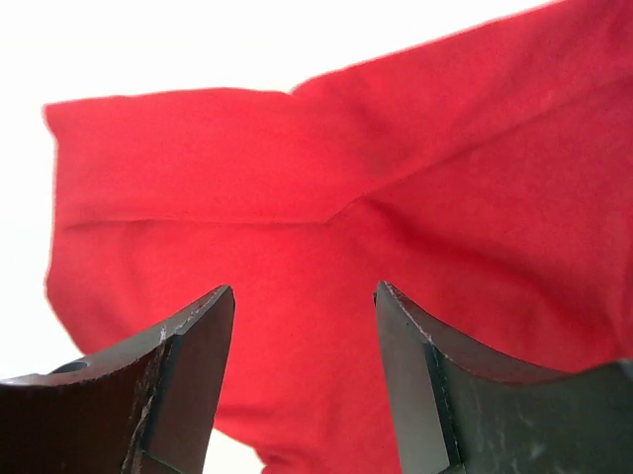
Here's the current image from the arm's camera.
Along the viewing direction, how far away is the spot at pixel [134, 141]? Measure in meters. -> roughly 0.43m
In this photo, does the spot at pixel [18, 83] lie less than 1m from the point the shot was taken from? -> yes
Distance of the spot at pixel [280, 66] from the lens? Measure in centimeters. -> roughly 33cm
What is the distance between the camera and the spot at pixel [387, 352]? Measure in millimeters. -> roughly 127mm
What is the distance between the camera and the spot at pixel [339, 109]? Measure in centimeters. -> roughly 30cm
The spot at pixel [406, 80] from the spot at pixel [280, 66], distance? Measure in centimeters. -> roughly 12cm
